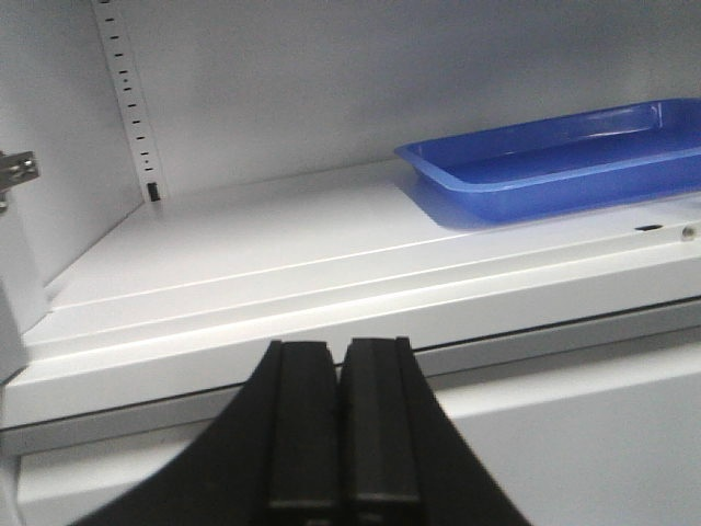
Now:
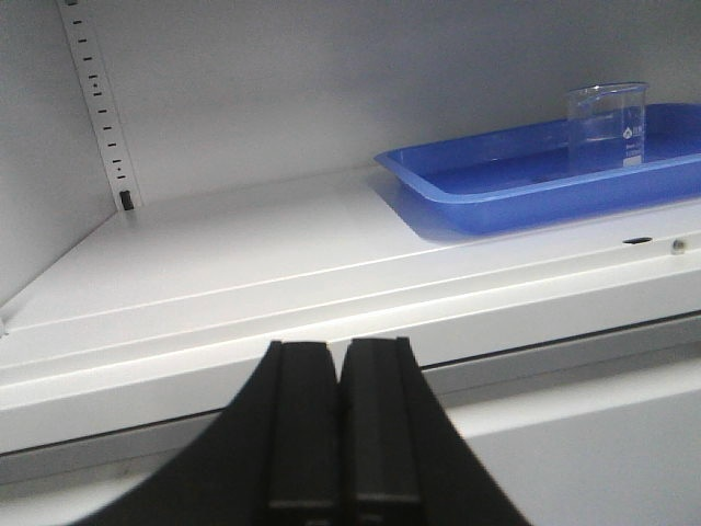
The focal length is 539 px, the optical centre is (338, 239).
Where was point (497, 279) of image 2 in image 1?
[513, 263]
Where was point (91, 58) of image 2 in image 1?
[122, 54]
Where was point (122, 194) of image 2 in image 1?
[149, 186]
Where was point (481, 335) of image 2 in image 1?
[497, 315]
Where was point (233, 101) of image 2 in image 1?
[256, 96]
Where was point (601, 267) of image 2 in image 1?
[614, 253]
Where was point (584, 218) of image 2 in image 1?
[598, 207]
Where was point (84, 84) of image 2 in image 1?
[115, 79]
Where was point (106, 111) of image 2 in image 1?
[136, 105]
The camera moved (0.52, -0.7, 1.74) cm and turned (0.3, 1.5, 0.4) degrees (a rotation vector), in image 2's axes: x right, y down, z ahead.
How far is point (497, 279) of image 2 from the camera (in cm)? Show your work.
Same point in image 1: (513, 263)
Lens distortion: small
Without the rotation = (513, 263) rotated by (-0.3, -1.5, -0.4) degrees = (498, 264)
Parallax in y = 264 - 279 = -15 px
Pixels from centre = 264 - 239 = 25 px
Depth = (focal length * move down - pixels from centre * move ahead) / parallax = (539 * (-0.7) - 25 * 1.74) / (-15) = (-377.3 - 43.5) / (-15) = -420.8 / (-15) = 28.1 cm
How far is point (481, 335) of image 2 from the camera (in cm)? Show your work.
Same point in image 1: (497, 315)
Lens distortion: small
Without the rotation = (497, 315) rotated by (-0.3, -1.5, -0.4) degrees = (482, 316)
Parallax in y = 316 - 335 = -19 px
Pixels from centre = 316 - 239 = 77 px
Depth = (focal length * move down - pixels from centre * move ahead) / parallax = (539 * (-0.7) - 77 * 1.74) / (-19) = (-377.3 - 133.98) / (-19) = -511.28 / (-19) = 26.9 cm
